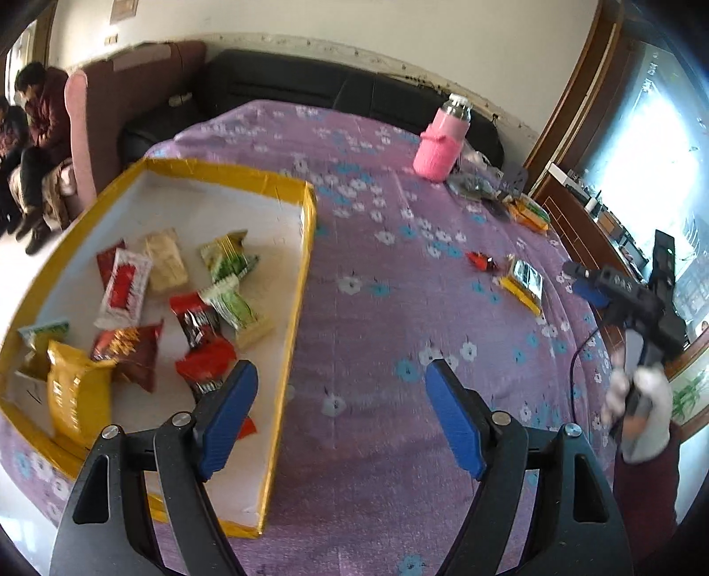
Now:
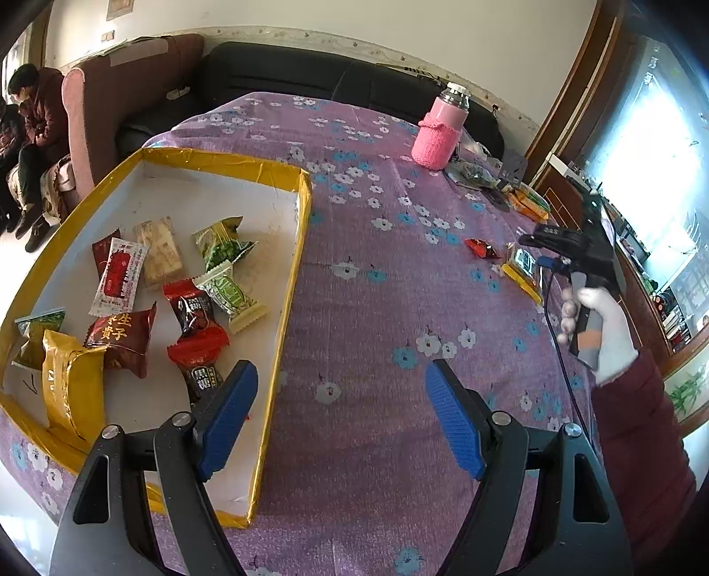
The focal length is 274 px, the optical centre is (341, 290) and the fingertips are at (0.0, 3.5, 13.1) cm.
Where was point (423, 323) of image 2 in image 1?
[426, 336]
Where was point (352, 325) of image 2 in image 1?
[357, 340]
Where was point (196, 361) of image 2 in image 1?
[204, 376]
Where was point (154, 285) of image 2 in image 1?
[160, 298]
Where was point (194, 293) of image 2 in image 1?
[200, 306]
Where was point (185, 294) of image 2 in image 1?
[191, 307]
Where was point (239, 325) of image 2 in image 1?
[247, 340]
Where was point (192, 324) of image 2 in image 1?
[199, 339]
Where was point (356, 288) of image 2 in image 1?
[360, 302]
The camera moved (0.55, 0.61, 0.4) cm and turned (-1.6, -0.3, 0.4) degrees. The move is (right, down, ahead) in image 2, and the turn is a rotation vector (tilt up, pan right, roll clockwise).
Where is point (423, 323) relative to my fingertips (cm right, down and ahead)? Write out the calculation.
Match in image 1: (426, 336)
Lens distortion: small
With the camera's turn undone = (426, 336) rotated by (1.6, 0.3, -0.4) degrees = (428, 328)
Parallax in x = 428 − 423 = 5 px, too small to triangulate
Depth by eye ≈ 25.0 cm
Right of the camera ≈ 7.8 cm
Down from the camera ≈ 3.1 cm
From the fingertips = (right, down, depth) − fingertips = (7.8, 3.1, 25.0) − (0.0, 3.5, 13.1) = (7.8, -0.4, 11.9) cm
Is that point where the fingertips would close? no
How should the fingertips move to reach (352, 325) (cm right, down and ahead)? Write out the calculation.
Match in image 1: (357, 340)
Lens distortion: small
With the camera's turn undone = (357, 340) rotated by (1.6, 0.3, -0.4) degrees = (359, 332)
Parallax in x = 359 − 352 = 7 px, too small to triangulate
Depth by eye ≈ 22.7 cm
Right of the camera = (x − centre x) × depth / focal length = (352 − 341) × 22.7 / 274 = 0.9 cm
Down from the camera = (y − centre y) × depth / focal length = (325 − 290) × 22.7 / 274 = 2.9 cm
From the fingertips = (right, down, depth) − fingertips = (0.9, 2.9, 22.7) − (0.0, 3.5, 13.1) = (0.9, -0.6, 9.6) cm
Is that point where the fingertips would close? no
